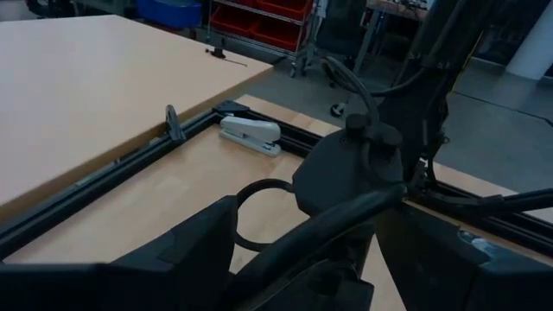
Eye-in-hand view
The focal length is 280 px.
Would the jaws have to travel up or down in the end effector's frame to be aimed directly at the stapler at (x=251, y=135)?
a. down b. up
a
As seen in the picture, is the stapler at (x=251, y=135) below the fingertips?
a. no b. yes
a
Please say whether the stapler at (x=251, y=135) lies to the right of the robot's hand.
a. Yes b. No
b
